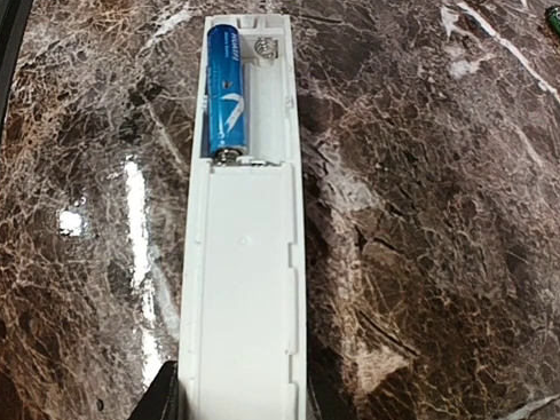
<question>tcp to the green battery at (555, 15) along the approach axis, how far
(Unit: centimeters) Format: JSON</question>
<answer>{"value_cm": 9.5}</answer>
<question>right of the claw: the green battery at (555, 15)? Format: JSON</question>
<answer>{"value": true}</answer>
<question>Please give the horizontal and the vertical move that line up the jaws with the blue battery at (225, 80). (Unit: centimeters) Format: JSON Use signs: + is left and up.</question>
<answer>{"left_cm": 0.5, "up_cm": 6.6}</answer>
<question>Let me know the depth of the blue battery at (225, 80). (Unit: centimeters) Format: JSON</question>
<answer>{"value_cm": 11.0}</answer>
